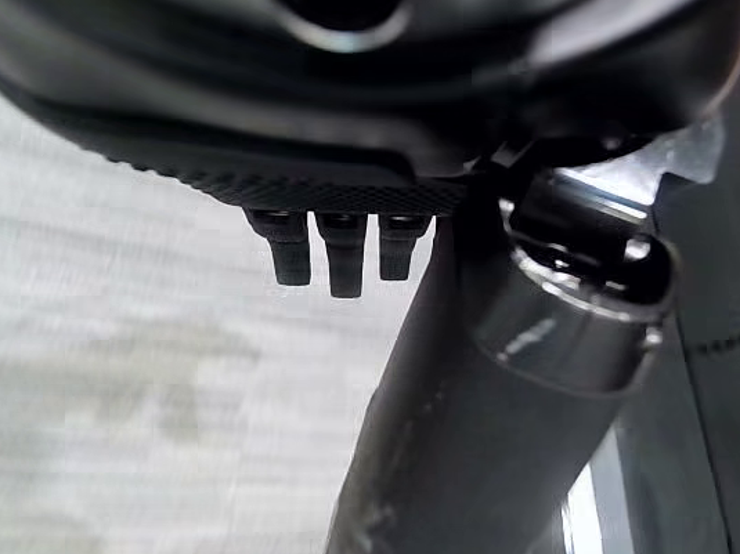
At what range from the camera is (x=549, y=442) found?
0.071m

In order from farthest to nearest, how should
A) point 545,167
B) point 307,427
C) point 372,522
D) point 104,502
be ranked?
point 307,427
point 104,502
point 372,522
point 545,167

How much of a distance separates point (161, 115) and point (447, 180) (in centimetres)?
4.0

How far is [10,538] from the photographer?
0.473 metres

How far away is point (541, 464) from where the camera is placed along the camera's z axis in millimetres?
74

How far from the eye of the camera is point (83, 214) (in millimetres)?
613

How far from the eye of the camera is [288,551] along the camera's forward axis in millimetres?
558

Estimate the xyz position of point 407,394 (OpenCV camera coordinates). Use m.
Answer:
(0.008, 0.023, 0.083)

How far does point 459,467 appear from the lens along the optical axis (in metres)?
0.079

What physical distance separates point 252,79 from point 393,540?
0.094m

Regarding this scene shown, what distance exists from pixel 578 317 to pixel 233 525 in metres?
0.616

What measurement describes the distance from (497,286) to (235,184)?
48mm

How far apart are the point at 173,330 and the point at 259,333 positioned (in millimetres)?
114

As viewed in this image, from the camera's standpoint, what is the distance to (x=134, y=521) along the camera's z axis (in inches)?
20.28

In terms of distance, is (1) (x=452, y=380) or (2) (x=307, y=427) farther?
(2) (x=307, y=427)

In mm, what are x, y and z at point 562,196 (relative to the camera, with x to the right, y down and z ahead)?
(29, -12, 61)

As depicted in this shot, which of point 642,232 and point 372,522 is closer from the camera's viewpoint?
point 642,232

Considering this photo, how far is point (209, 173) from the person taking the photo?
0.069 metres

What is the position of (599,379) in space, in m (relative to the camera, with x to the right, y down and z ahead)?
(0.036, 0.016, 0.064)

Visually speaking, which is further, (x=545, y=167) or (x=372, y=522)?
(x=372, y=522)

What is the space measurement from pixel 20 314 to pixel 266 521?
0.406 metres

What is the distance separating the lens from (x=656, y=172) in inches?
2.37

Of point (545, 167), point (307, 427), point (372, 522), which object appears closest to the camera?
point (545, 167)
